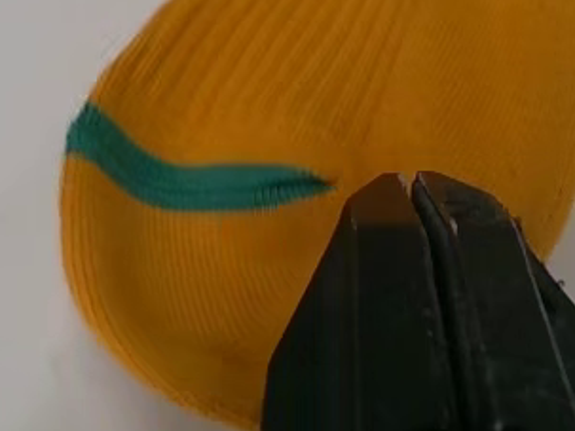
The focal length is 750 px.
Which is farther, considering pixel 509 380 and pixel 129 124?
pixel 129 124

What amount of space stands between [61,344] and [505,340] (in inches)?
2.86

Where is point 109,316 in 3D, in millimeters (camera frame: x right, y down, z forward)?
(-23, 13, 101)

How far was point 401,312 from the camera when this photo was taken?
0.212 feet

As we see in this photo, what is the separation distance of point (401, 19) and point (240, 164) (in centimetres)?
3.7

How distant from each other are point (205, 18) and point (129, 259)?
1.56 inches

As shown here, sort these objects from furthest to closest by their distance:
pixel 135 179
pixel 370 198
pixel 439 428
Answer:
pixel 135 179, pixel 370 198, pixel 439 428

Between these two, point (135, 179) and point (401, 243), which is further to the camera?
point (135, 179)

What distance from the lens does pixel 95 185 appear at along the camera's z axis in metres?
0.10

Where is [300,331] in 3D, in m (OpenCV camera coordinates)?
(0.001, 0.010, 0.070)

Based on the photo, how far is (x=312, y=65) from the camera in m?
0.12

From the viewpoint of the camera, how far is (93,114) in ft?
0.35

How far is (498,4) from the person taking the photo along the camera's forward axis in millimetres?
122

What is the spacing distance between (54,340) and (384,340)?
6.7 centimetres

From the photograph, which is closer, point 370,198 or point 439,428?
point 439,428

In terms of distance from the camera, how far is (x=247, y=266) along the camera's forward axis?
3.98 inches

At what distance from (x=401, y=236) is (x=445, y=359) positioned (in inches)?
0.58

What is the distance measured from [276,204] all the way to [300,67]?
24mm

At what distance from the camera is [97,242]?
0.336 feet

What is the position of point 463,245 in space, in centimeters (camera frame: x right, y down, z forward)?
(1.7, 0.3, 7.1)

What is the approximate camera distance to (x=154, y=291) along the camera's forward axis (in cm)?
10.2

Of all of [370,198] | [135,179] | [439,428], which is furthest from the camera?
[135,179]

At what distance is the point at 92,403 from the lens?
4.32 inches
